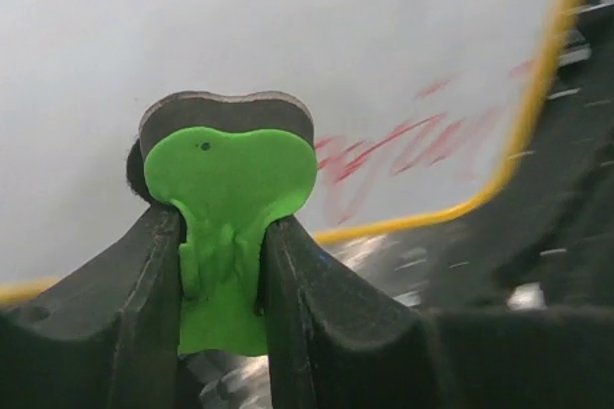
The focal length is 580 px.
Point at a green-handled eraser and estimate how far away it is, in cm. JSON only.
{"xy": [229, 160], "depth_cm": 11.8}
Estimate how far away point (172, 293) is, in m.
0.11
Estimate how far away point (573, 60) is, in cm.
26.8
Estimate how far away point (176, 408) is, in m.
0.21
